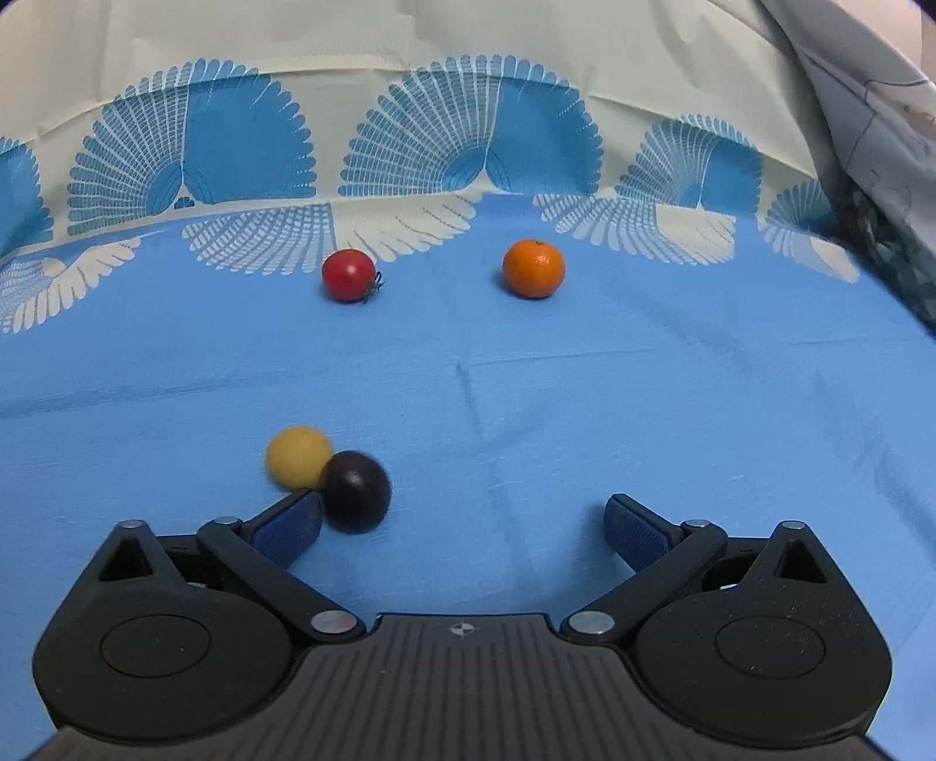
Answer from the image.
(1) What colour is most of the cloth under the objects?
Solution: Bright blue
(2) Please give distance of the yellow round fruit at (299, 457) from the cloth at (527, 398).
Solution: 10.2 cm.
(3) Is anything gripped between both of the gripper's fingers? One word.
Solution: No
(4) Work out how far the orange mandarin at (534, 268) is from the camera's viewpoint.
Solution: 25.1 cm.
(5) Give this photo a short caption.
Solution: Gripper over small round produce
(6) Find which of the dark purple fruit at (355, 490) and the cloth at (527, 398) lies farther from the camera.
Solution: The cloth.
